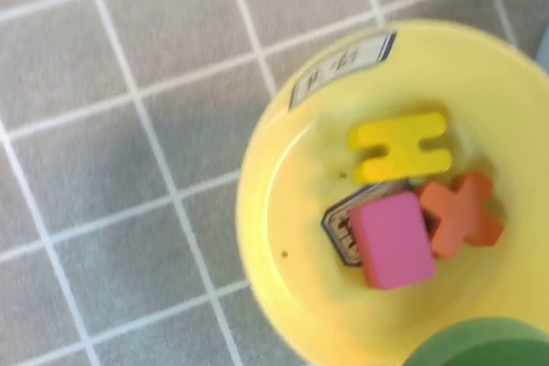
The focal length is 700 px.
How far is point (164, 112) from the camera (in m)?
0.258
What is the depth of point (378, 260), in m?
0.252
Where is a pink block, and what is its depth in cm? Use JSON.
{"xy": [388, 225], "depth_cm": 25.2}
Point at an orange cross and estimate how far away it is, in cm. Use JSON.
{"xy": [460, 216], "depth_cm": 25.6}
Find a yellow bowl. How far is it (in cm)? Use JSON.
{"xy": [514, 127], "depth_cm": 24.3}
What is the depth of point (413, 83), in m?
0.244
